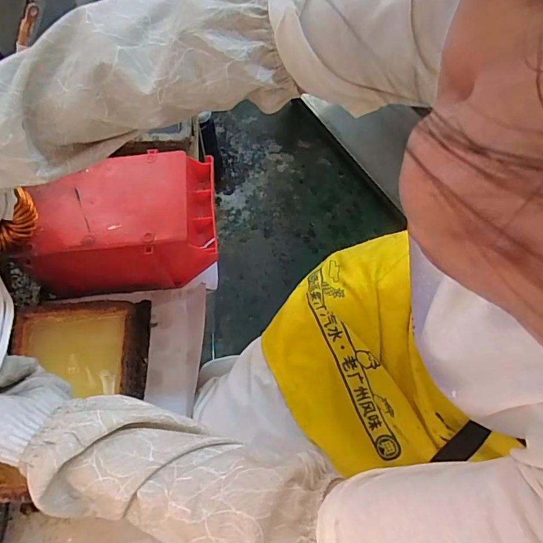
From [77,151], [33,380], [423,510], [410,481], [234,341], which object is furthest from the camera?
[234,341]

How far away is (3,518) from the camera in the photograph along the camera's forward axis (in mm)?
466

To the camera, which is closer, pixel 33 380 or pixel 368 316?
pixel 33 380

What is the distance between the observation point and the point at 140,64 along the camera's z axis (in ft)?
0.916

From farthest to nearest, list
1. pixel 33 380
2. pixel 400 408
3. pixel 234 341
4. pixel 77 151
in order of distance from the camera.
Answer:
pixel 234 341
pixel 400 408
pixel 33 380
pixel 77 151

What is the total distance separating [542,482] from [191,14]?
0.318 metres

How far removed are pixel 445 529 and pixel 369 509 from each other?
0.155ft

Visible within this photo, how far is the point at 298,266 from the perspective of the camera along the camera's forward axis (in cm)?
146.1

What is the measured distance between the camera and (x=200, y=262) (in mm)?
517

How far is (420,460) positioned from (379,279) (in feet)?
0.685

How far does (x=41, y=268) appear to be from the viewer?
51.0cm

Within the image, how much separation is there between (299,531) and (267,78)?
11.59 inches

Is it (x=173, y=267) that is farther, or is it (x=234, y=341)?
(x=234, y=341)

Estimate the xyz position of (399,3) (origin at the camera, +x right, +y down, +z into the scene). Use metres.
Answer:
(0.074, -0.153, 0.237)

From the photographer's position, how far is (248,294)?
55.51 inches

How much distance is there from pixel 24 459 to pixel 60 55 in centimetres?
29.9

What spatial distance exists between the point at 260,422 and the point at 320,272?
0.713 ft

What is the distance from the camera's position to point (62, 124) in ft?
1.007

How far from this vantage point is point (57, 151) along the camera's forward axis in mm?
334

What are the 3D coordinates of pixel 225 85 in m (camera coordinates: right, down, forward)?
(-0.030, -0.121, 0.273)

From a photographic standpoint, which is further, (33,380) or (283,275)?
(283,275)

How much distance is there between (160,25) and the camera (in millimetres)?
287

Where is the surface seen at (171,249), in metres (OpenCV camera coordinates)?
(-0.117, -0.026, 0.499)
